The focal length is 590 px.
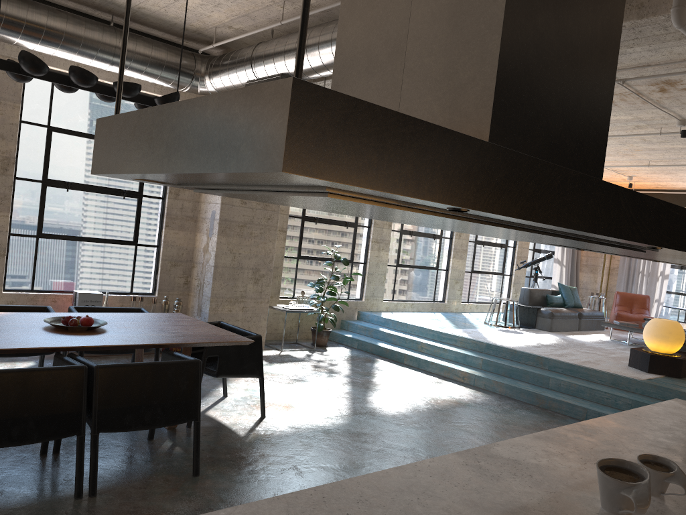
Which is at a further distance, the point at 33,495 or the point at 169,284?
the point at 169,284

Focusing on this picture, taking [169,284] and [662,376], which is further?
[169,284]

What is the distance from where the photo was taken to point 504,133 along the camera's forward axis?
920 millimetres

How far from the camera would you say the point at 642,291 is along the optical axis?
14042mm

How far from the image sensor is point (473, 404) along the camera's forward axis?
6.56 metres

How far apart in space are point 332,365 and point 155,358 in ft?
9.11

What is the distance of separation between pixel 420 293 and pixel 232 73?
6021 mm

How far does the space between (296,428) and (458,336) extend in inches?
158

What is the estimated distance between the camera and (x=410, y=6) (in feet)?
3.40

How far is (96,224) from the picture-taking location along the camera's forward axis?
7180 millimetres

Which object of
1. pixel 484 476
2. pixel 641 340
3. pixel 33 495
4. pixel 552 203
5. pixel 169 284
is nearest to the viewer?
pixel 552 203

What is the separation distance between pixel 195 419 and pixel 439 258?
8.16 meters

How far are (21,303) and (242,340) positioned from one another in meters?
3.44

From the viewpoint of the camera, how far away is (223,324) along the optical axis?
555cm

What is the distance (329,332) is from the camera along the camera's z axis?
8.89m

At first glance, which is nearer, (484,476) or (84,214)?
(484,476)

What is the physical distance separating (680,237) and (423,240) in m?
9.92

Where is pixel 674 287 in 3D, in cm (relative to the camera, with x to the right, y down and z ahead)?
(773, 69, 1383)

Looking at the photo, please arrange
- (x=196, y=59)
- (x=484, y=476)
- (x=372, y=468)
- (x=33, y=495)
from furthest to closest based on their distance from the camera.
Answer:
(x=196, y=59)
(x=372, y=468)
(x=33, y=495)
(x=484, y=476)

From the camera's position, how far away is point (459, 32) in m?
0.95

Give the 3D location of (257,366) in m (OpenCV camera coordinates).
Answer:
(-0.74, 0.94, 5.12)

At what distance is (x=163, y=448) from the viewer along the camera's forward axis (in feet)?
14.0

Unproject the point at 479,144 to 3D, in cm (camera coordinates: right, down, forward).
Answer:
(17, -14, 76)
